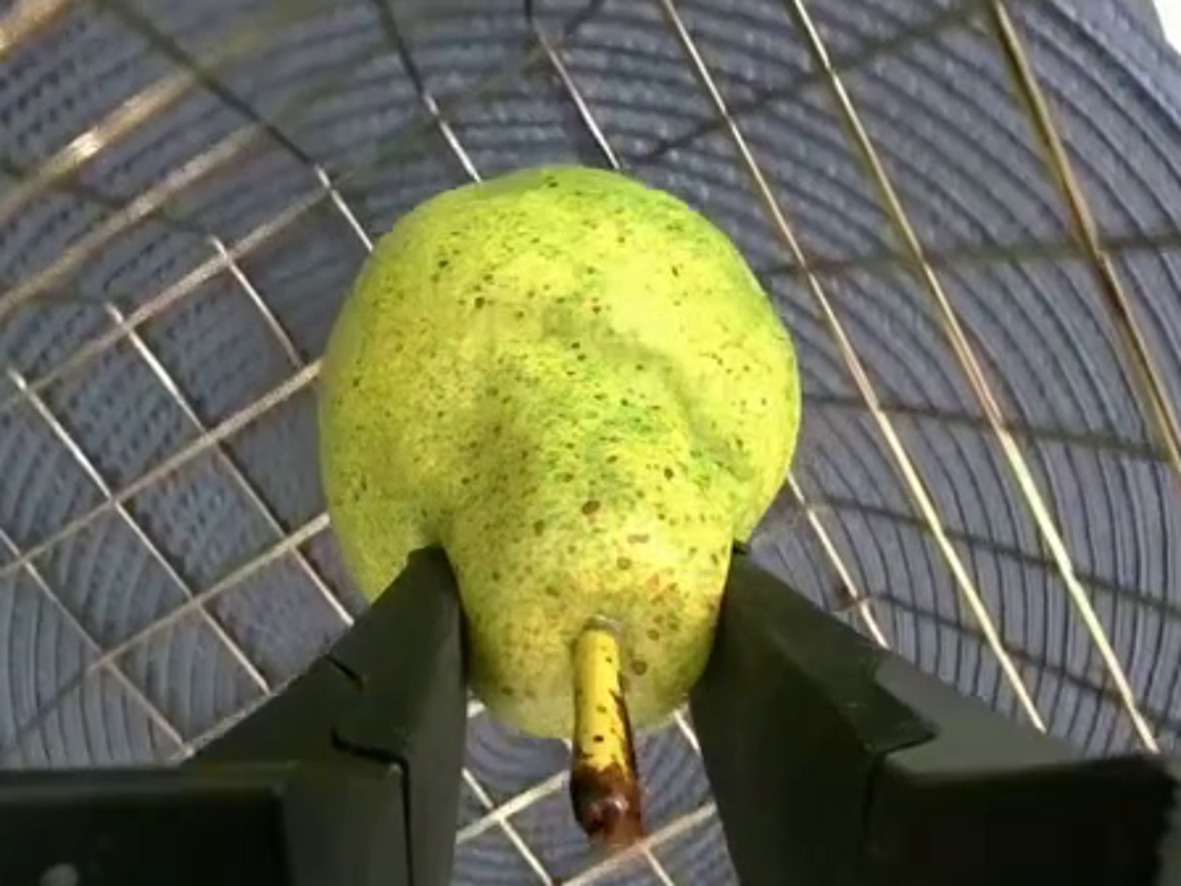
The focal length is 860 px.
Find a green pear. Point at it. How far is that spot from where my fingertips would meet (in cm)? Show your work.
Where the fingertips would meet: at (596, 593), depth: about 10.9 cm
Green pear: at (560, 399), depth: about 10.2 cm
Ahead = object depth - fingertip depth = 10.2 - 10.9 = -0.7 cm
Right of the fingertips: about -0.5 cm
Down from the fingertips: about -2.4 cm
Total distance = sqrt(ahead^2 + right^2 + down^2) = sqrt((-0.7)^2 + (-0.5)^2 + (-2.4)^2) = 2.5 cm
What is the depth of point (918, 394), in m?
0.189
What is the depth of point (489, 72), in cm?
16.8
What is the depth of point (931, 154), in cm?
17.3
